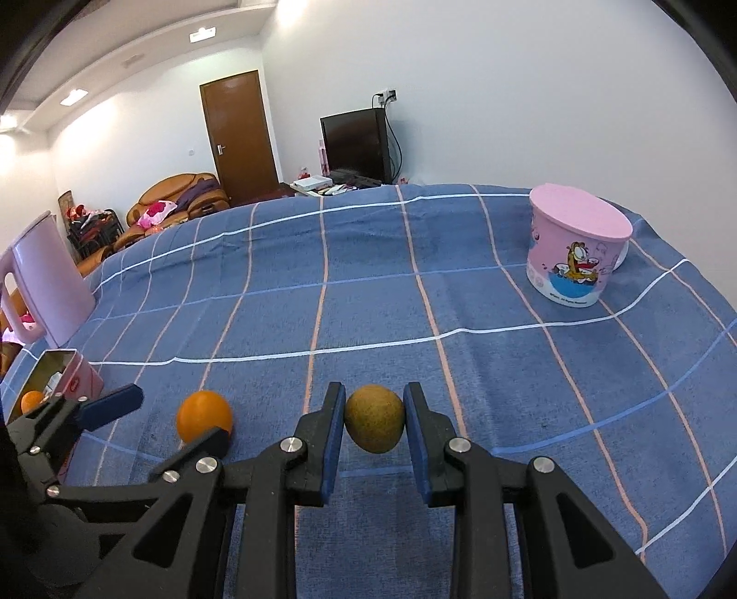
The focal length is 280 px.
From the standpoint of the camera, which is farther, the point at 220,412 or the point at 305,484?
the point at 220,412

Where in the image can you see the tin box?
(76, 373)

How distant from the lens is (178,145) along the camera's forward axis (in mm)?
2678

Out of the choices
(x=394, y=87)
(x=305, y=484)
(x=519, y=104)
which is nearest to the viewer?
(x=305, y=484)

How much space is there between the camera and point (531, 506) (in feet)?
0.167

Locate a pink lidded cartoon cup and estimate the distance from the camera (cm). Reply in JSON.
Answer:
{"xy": [575, 249], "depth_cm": 17.4}

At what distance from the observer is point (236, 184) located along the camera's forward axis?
3.496 meters

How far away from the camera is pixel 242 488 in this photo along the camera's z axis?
0.061 meters

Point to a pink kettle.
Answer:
[39,287]

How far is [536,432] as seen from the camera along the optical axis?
13.1cm

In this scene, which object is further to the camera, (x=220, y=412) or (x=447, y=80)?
(x=447, y=80)

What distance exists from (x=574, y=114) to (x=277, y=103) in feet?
11.898

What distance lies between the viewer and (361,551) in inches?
3.77

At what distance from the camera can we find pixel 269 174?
372.4 cm

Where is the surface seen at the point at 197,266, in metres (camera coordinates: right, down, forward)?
(-0.217, -0.063, 0.301)

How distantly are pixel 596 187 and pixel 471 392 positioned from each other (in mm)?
897

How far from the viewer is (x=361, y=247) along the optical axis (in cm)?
28.6

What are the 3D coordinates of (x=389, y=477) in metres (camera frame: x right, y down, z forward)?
(0.009, 0.079, 0.124)

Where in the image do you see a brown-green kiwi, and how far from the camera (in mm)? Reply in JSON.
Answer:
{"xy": [374, 418], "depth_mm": 105}

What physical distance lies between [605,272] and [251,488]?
10.67 inches

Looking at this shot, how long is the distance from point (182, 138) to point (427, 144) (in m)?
3.624
